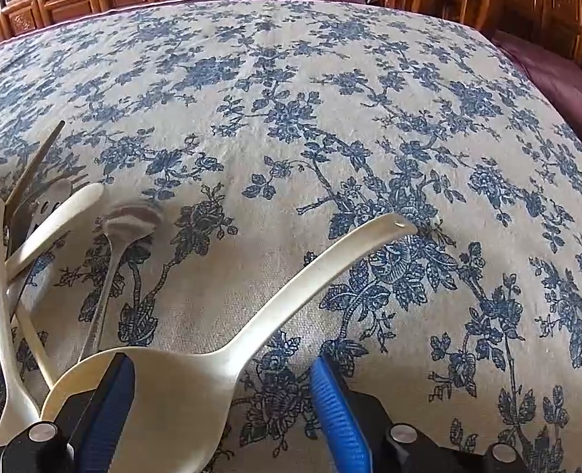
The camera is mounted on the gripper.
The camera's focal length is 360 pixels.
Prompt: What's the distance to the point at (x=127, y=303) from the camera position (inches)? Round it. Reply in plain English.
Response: Roughly 5 inches from the viewpoint.

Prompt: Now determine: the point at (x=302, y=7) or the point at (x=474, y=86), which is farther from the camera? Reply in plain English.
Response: It's the point at (x=302, y=7).

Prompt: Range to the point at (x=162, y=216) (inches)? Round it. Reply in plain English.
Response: Looks like 7 inches.

